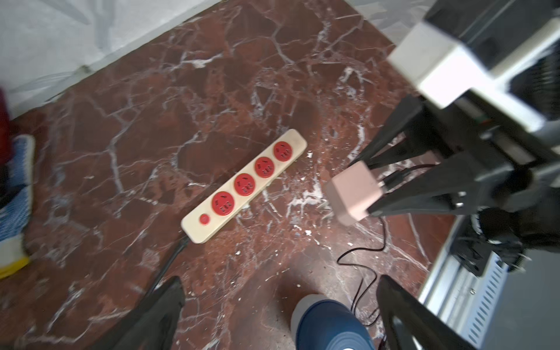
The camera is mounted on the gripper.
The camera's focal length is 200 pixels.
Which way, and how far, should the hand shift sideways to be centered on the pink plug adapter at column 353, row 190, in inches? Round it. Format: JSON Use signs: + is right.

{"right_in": 3}

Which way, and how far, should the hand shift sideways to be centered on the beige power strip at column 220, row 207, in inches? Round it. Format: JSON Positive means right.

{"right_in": -4}

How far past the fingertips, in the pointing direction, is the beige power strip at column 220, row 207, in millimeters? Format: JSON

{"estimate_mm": 195}

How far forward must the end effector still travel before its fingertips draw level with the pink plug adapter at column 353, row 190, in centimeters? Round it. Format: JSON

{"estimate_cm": 9}

